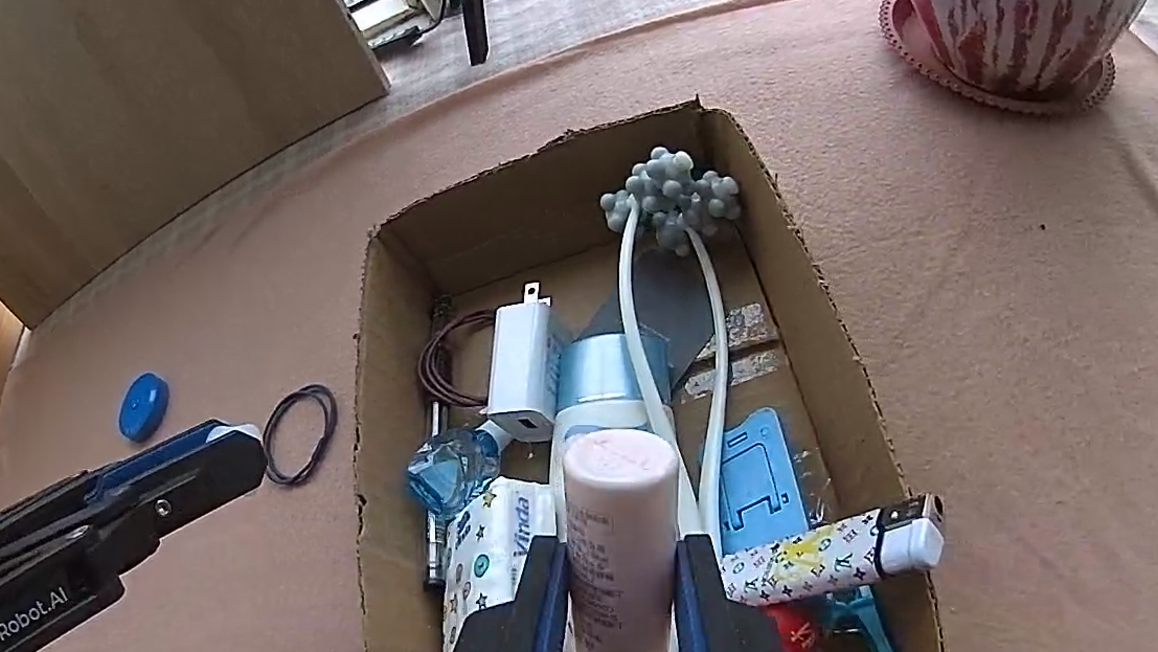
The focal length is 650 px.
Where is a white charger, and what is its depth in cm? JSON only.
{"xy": [524, 368], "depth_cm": 24.1}
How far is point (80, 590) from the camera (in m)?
0.095
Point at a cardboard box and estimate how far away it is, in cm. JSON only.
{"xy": [836, 332], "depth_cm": 19.4}
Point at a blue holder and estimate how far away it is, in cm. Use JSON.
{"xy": [756, 488], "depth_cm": 21.8}
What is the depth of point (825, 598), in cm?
18.7
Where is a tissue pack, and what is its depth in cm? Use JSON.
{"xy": [490, 541], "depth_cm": 20.0}
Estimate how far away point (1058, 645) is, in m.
0.180
